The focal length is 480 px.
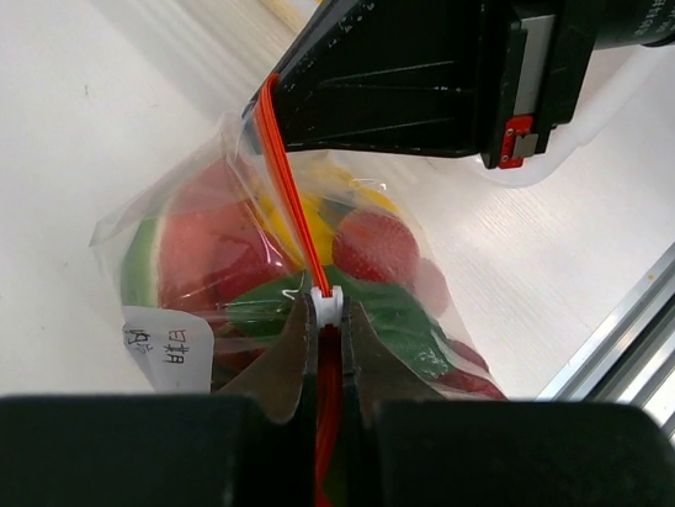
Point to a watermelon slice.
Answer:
[187,248]

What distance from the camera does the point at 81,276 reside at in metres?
0.33

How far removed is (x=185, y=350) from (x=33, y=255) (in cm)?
23.4

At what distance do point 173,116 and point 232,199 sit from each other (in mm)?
203

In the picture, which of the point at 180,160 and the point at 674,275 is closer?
the point at 180,160

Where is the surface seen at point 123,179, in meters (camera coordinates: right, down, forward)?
(-0.154, -0.053, 0.345)

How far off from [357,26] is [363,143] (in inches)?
1.59

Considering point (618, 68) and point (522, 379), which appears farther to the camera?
point (522, 379)

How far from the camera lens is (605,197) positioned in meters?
0.38

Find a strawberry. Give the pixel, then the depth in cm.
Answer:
(375, 248), 17.9 cm

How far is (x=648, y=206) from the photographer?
0.39 meters

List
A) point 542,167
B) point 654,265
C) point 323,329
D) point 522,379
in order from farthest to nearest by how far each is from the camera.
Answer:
point 654,265 > point 522,379 > point 542,167 > point 323,329

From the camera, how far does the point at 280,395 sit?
80 millimetres

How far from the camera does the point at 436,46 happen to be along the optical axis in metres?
0.14

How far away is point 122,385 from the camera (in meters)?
0.32

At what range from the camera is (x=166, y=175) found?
13.55 inches

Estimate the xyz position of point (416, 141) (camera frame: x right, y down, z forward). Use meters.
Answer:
(0.027, -0.038, 0.163)

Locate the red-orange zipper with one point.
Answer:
[288,178]

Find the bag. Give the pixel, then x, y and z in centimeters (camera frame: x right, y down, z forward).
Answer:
[170, 215], at (-6.8, -1.6, 19.6)

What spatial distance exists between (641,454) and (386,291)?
0.450ft

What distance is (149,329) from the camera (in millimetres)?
166
